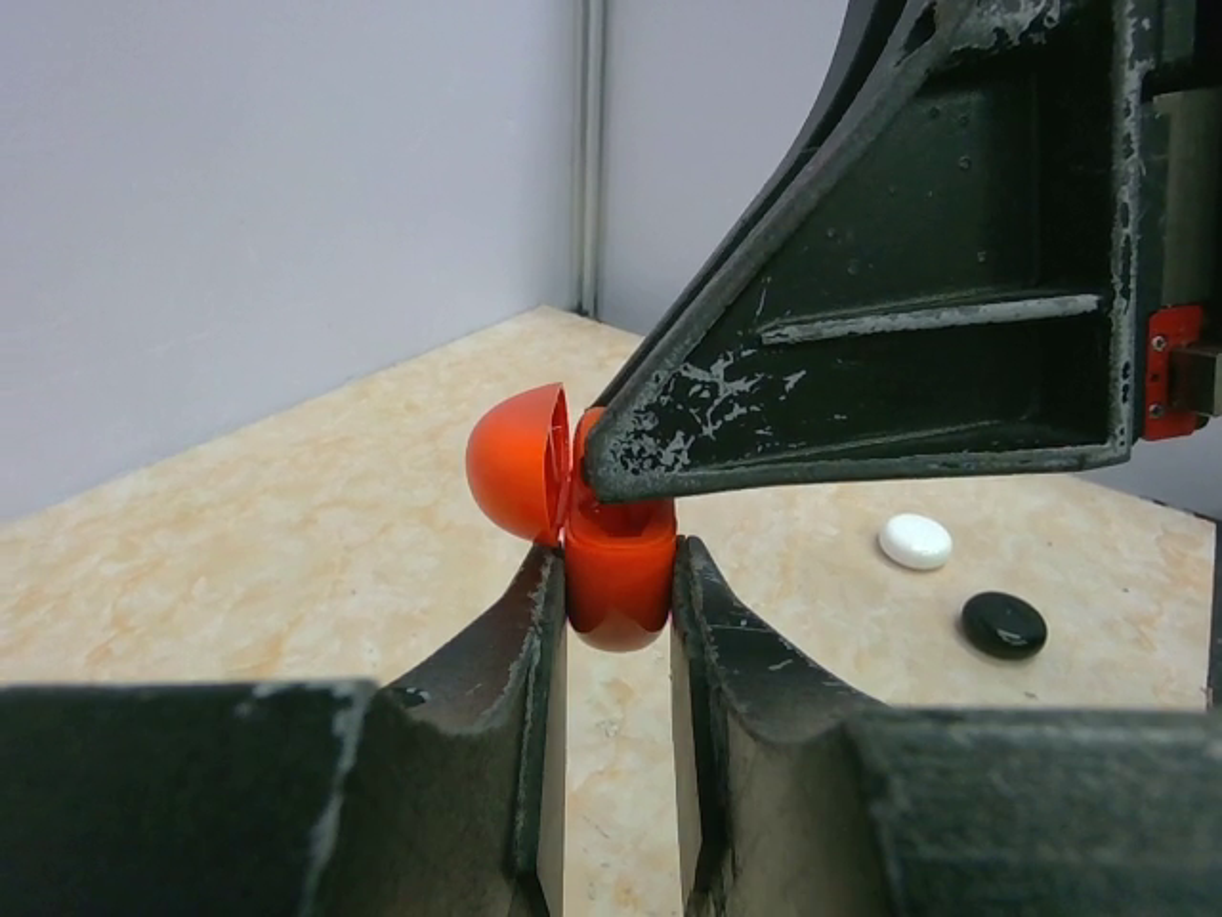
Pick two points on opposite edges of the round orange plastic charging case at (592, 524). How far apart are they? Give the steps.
Physical size ≈ 4.8 cm
Edge pixels: (500, 404), (665, 620)
Size in the image = √((665 - 500)² + (620 - 404)²) = 272 px
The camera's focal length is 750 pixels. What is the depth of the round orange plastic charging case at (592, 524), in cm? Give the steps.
Depth = focal length · physical size / size in the image = 750 · 4.8 / 272 = 13.2 cm
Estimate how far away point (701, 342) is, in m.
0.116
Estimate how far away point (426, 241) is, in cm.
74.1
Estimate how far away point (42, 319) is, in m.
0.500
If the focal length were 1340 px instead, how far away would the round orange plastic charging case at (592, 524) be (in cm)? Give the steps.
Depth = focal length · physical size / size in the image = 1340 · 4.8 / 272 = 23.6 cm
